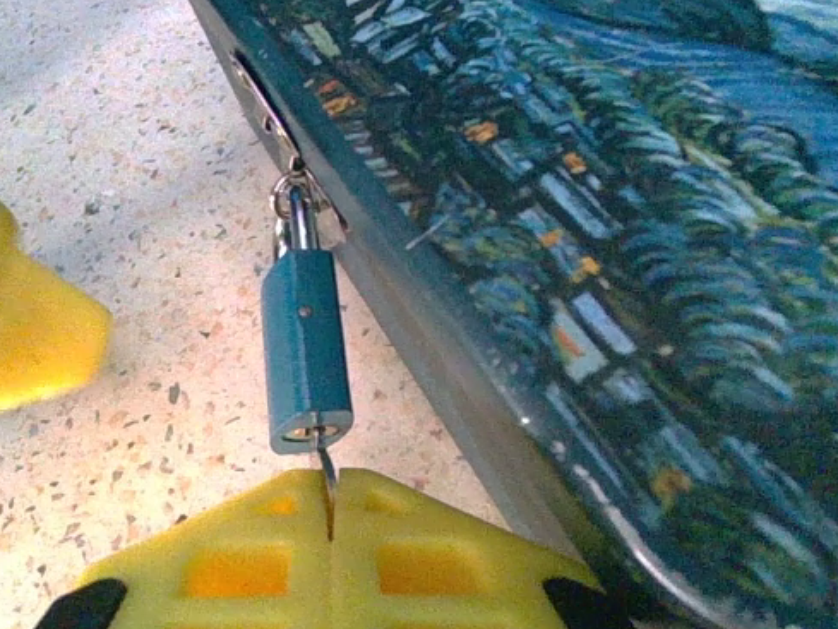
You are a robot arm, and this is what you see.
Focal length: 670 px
1. What distance is the tiny silvery-blue padlock from the camera at?
0.089m
2. Can you estimate how wide the tiny silvery-blue padlock actually is?
0.011m
